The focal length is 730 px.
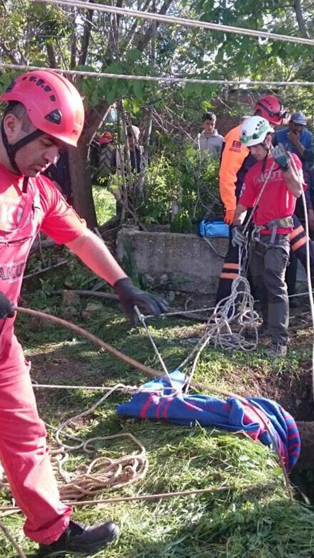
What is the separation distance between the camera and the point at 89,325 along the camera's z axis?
7114mm

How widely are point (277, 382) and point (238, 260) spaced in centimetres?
149

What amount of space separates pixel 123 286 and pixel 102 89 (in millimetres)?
3817

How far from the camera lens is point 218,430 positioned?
4.42m

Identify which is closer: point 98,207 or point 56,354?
point 56,354

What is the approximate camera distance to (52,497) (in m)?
3.11

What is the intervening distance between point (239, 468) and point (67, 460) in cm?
104

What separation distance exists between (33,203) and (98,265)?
0.48 m

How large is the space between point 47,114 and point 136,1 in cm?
654

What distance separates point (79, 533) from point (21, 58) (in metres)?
6.28

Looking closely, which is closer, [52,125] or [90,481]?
[52,125]

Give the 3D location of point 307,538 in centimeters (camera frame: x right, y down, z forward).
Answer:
(69, 118, 329)

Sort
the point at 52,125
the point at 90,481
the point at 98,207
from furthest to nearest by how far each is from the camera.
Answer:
1. the point at 98,207
2. the point at 90,481
3. the point at 52,125

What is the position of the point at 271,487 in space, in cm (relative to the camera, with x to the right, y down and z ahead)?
(59, 108, 376)

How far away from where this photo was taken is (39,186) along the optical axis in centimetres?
305

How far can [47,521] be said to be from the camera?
311cm

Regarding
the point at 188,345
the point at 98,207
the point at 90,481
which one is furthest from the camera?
the point at 98,207

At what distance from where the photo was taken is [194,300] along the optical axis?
7.96 m

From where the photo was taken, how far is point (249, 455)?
4085mm

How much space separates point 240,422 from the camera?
4373 mm

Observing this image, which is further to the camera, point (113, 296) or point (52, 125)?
point (113, 296)

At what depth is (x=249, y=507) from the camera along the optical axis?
3.52 meters

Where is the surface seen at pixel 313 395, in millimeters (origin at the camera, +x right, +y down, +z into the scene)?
(1157, 856, 5330)
